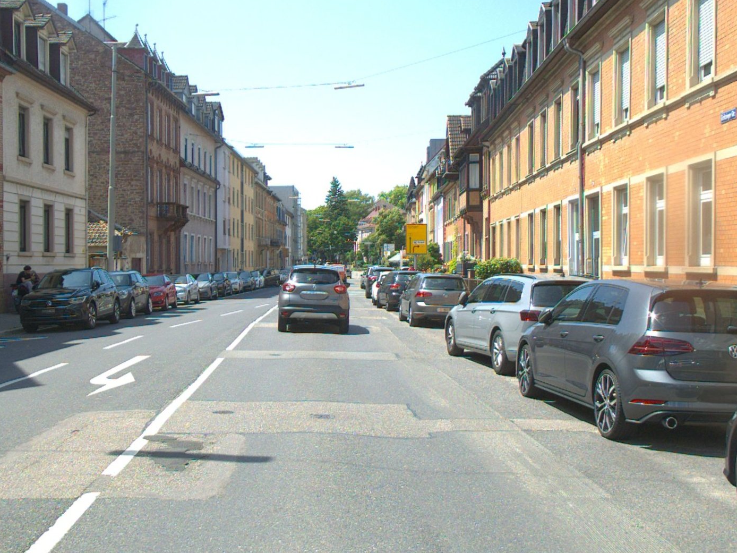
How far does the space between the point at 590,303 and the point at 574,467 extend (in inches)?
106

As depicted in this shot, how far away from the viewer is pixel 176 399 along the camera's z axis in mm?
9507

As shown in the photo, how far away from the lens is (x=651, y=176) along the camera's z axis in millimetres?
19467

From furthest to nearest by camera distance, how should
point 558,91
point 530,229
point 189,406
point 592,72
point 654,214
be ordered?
1. point 530,229
2. point 558,91
3. point 592,72
4. point 654,214
5. point 189,406

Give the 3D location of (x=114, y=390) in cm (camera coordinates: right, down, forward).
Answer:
(-313, 134, 1042)

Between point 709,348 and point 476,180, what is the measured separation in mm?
40824

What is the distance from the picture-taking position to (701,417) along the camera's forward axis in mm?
7623

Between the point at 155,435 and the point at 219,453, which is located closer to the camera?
the point at 219,453

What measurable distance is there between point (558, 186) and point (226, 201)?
1910 inches

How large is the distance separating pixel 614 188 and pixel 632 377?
14.9m

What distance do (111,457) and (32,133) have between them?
89.1 feet

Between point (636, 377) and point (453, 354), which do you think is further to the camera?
point (453, 354)

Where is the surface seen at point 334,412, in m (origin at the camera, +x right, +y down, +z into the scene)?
(-0.36, 1.36, 8.97)

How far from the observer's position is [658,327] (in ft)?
25.6

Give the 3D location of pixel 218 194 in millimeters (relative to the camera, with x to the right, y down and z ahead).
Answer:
(-12418, -6495, 70407)

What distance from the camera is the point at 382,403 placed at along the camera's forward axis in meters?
9.65

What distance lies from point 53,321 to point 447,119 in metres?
40.5

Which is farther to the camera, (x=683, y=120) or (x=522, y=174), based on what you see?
(x=522, y=174)

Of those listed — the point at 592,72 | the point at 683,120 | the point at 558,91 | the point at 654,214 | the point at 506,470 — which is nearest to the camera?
the point at 506,470

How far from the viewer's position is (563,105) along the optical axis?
27395mm

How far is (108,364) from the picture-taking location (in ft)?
44.8

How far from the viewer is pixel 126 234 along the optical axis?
4374 centimetres

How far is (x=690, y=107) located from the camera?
56.1 feet
